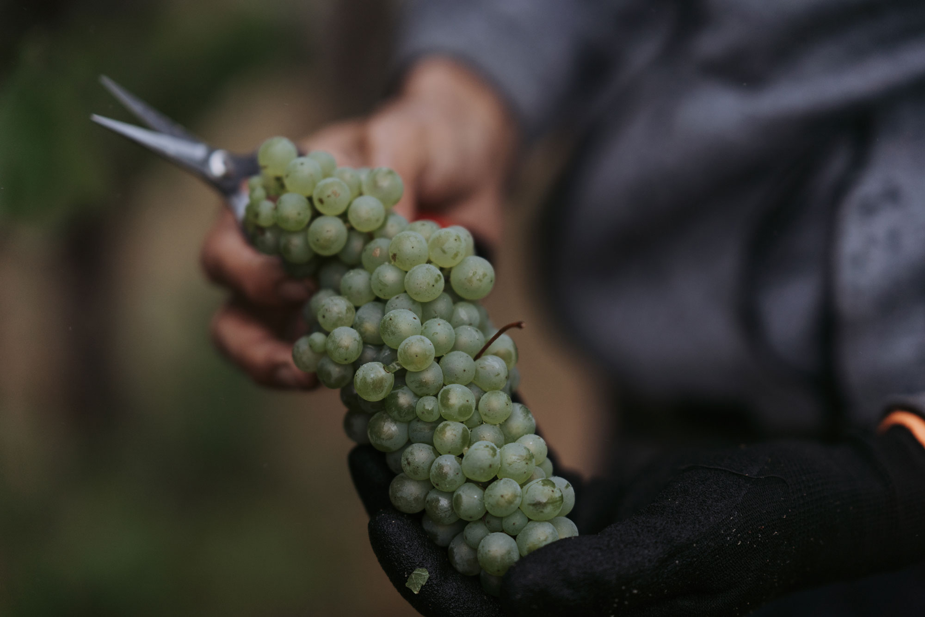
Determine the length of the bunch of green grapes seen at x=411, y=355. Use mm. Format: JSON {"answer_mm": 143}
the depth at the scissors seen at x=184, y=149 in mm? Format: JSON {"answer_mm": 281}
I want to know how far the metal blade seen at x=162, y=144 is from the bunch of green grapes seen at x=411, y=355. Use mm. Format: JSON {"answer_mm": 129}
Tell me: the bunch of green grapes seen at x=411, y=355 or the metal blade seen at x=162, y=144, which is nearer the camera? Format: JSON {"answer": "bunch of green grapes"}
